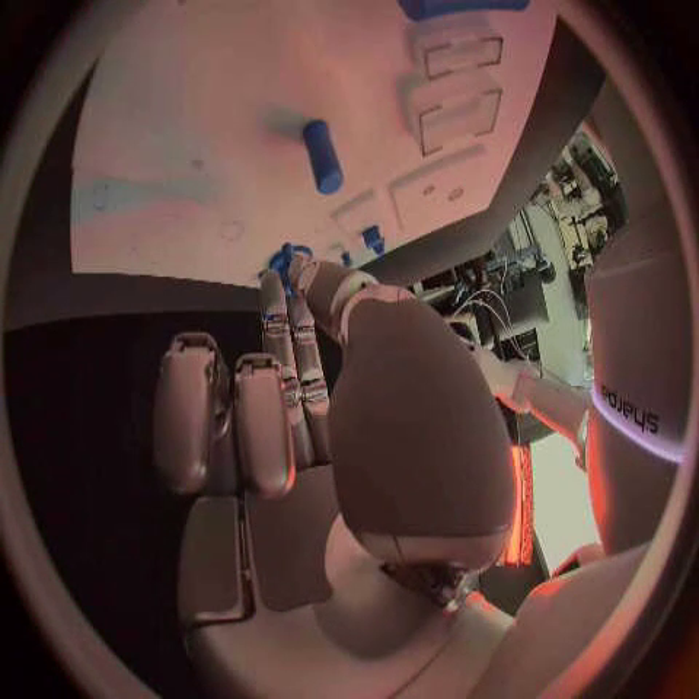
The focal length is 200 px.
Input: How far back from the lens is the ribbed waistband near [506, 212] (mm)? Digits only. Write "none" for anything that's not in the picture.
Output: none
Input: How far from the camera would you say point [194, 246] is (mm)? Digits only.
Output: 148
Input: Where in the image do you see a peg, and how far from the camera (in mm)? Write "none" for anything that's not in the picture.
Output: [322, 155], 90 mm
